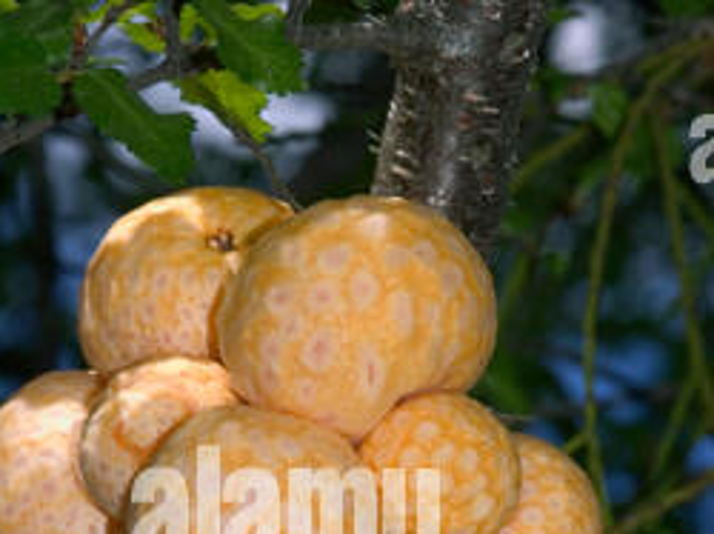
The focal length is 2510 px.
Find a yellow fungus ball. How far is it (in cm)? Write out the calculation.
Position in the image: (358, 312)
Endpoints: (221, 346), (489, 278)
Apparent size = √((489 - 221)² + (346 - 278)²) = 276 px
True size ≈ 3.0 cm
Distance = focal length · true size / apparent size = 2510 · 3.0 / 276 = 27.3 cm
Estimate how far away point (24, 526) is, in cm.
29.6
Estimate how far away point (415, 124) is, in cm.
30.1
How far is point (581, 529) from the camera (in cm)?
28.8
